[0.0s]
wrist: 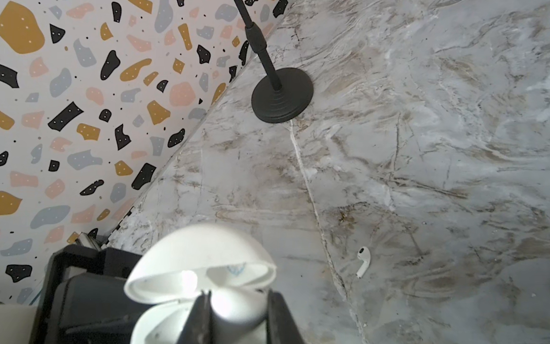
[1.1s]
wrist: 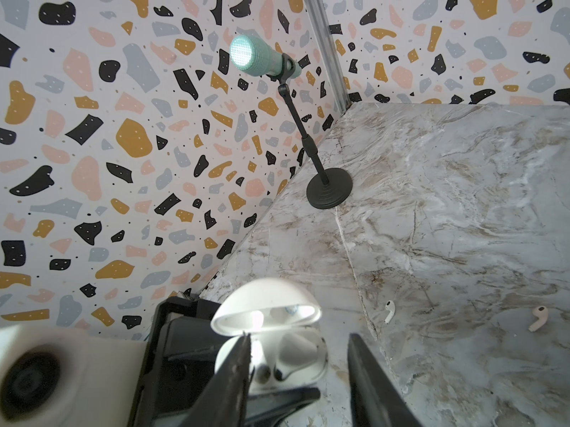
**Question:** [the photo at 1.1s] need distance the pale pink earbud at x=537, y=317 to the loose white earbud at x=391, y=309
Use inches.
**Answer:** 6.8

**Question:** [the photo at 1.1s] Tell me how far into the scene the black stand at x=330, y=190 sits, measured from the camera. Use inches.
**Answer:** 22.1

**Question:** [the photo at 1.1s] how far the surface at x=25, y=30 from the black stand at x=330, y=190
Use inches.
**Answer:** 21.9

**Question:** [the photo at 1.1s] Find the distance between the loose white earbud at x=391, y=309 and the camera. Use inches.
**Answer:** 14.3

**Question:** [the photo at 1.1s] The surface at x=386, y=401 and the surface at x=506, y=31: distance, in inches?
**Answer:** 25.8

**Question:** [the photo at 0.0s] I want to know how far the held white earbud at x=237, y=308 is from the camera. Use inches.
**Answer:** 3.7

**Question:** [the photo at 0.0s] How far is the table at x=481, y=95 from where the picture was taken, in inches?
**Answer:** 17.8

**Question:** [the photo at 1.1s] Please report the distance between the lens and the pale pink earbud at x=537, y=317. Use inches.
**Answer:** 11.2

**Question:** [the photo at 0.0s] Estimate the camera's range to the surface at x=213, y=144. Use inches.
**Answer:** 22.8

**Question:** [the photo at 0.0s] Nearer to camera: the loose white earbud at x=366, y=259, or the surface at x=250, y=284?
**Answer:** surface at x=250, y=284

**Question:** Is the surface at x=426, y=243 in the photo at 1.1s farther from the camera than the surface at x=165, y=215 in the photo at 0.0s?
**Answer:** nope

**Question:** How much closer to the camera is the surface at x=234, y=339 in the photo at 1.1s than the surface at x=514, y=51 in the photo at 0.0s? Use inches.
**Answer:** 14.1

